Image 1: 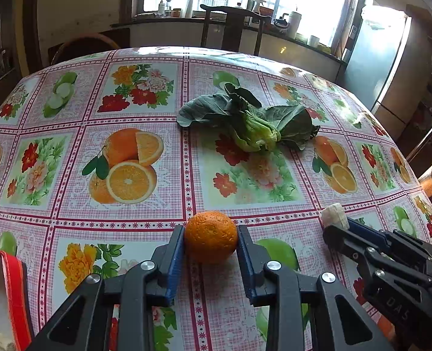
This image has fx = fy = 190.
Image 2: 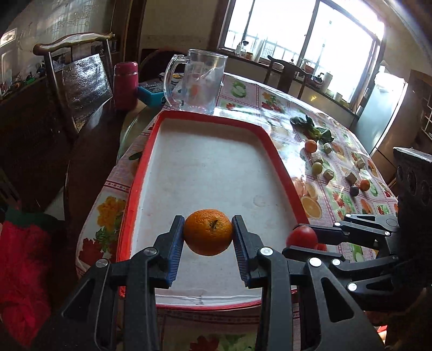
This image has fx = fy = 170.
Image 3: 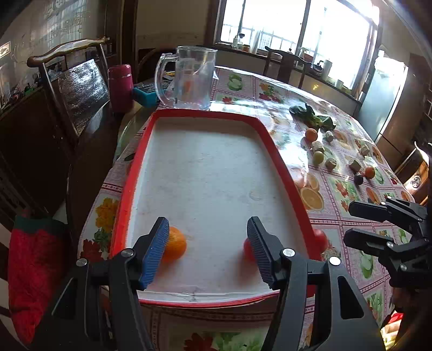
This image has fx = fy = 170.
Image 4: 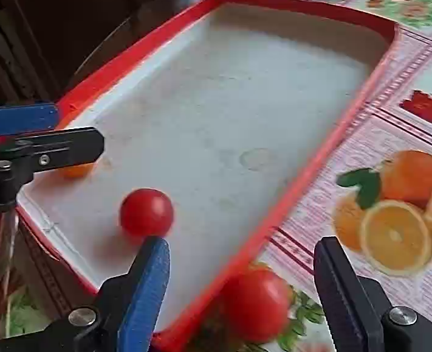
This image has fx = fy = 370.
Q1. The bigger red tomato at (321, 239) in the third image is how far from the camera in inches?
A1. ~6.0 inches

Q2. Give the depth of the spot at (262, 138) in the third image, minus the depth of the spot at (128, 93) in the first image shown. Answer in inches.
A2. 3.6 inches

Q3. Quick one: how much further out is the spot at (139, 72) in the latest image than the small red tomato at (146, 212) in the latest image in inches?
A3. ~5.2 inches

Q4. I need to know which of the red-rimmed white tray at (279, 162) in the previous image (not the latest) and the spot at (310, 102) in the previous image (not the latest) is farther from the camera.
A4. The spot at (310, 102) in the previous image (not the latest)

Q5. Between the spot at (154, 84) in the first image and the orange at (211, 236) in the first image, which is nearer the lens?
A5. The orange at (211, 236) in the first image

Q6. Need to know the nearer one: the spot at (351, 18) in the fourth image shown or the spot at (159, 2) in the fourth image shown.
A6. The spot at (351, 18) in the fourth image shown

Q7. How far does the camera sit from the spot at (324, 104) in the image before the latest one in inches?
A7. ~19.9 inches

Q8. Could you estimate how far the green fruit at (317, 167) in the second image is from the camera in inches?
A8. ~11.5 inches

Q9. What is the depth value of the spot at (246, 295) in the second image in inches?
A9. ~5.2 inches

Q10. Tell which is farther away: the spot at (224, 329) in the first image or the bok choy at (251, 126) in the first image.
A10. The bok choy at (251, 126) in the first image

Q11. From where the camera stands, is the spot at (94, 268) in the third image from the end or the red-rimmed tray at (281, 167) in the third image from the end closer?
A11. The spot at (94, 268) in the third image from the end

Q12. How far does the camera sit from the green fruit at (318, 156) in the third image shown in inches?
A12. ~11.0 inches

